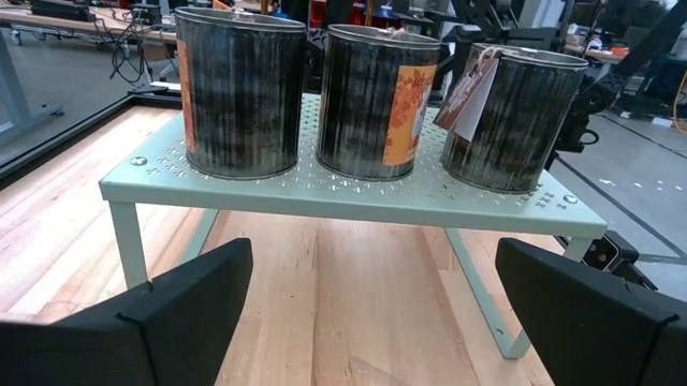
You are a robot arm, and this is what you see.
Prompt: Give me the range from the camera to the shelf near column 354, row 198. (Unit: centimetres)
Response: 22cm

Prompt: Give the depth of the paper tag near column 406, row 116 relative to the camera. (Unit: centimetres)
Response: 22cm

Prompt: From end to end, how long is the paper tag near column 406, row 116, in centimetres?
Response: 7cm

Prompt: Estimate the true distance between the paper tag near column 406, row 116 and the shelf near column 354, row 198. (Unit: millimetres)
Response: 63mm

